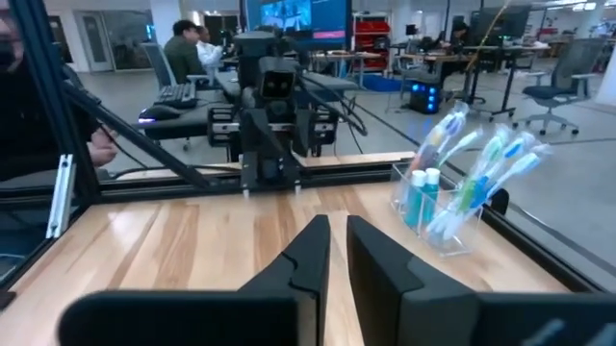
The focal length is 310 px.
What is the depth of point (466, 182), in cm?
45.9
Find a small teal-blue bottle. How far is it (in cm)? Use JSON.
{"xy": [418, 176], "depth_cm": 52.2}
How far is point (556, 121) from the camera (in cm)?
403.8
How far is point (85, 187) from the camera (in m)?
0.60
